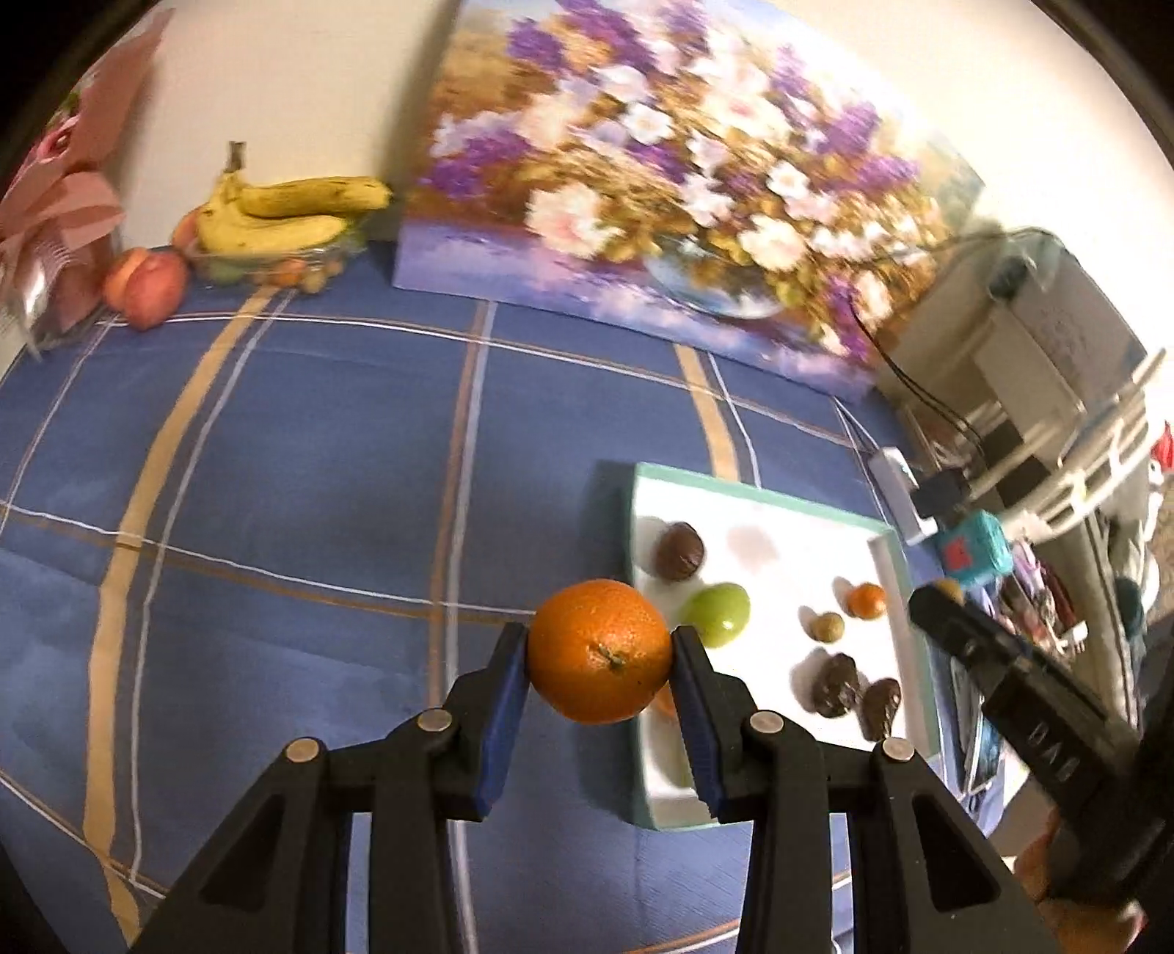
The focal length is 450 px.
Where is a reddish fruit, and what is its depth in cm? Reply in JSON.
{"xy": [601, 647], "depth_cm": 9.7}
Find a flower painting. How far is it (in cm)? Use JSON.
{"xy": [698, 173], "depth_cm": 30.8}
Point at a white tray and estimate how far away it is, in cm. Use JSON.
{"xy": [797, 555], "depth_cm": 34.7}
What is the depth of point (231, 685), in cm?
16.9
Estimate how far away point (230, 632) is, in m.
0.18
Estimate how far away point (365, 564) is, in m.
0.23
